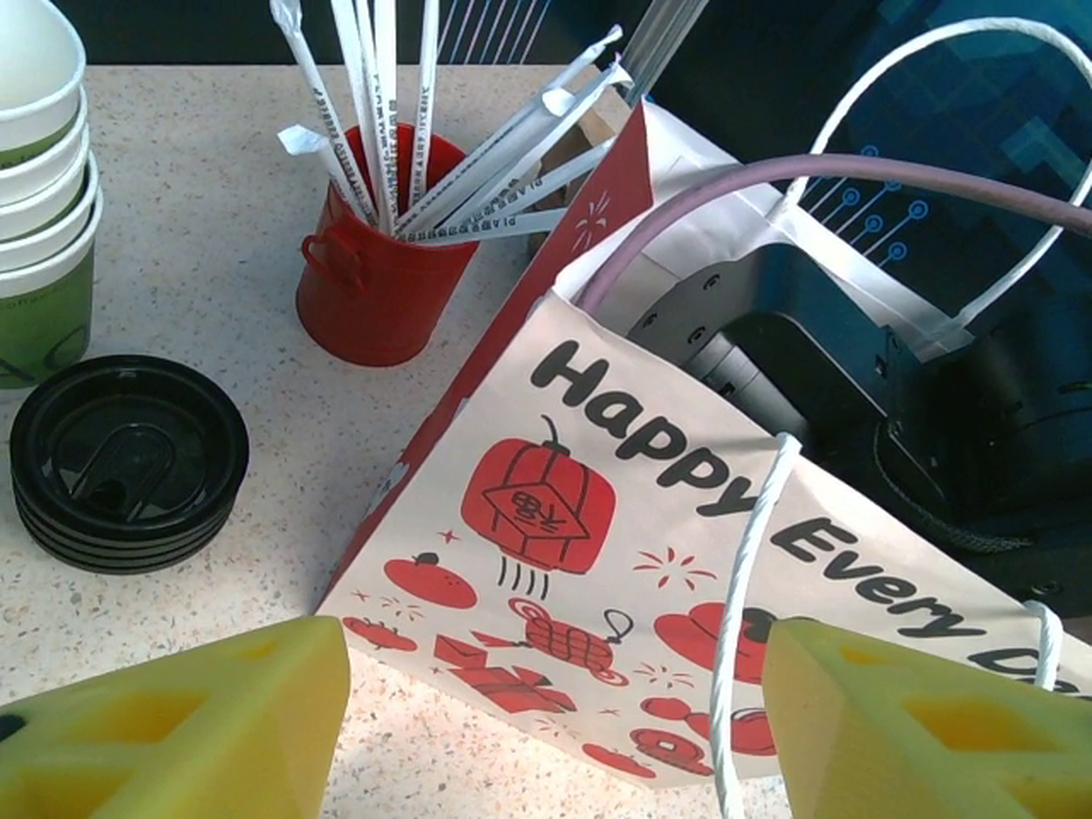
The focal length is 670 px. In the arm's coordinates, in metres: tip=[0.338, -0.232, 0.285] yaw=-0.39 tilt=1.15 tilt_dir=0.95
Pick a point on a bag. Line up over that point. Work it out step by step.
Bag: at (649, 563)
Where the gripper would land: (280, 803)
Gap right in the picture ≈ 0.069 m
Gap up in the picture ≈ 0.053 m
Picture right, in the arm's axes = (cos(yaw), sin(yaw)) = (cos(-0.39), sin(-0.39)) = (0.925, -0.380)
Picture up, in the arm's axes = (-sin(yaw), cos(yaw)) = (0.380, 0.925)
Move = gap right × picture right + gap up × picture up = 0.069 × (0.925, -0.380) + 0.053 × (0.380, 0.925) = (0.084, 0.023) m
Target = tip + move = (0.338, -0.232) + (0.084, 0.023) = (0.422, -0.209) m
Length of the move = √(0.084² + 0.023²) = 0.087 m
Lined up before the move (within 0.02 m)? 0.087 ≥ 0.02, so no
